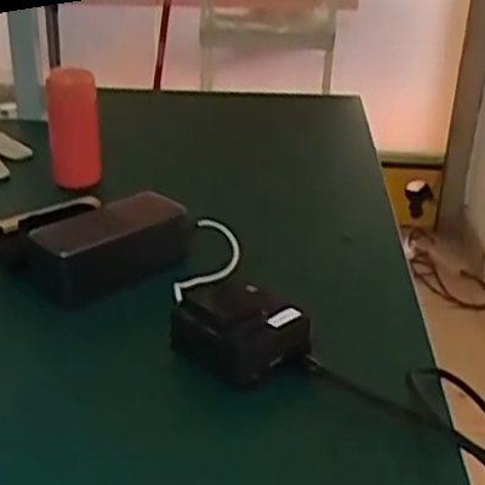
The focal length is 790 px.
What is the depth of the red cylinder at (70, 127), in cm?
84.2
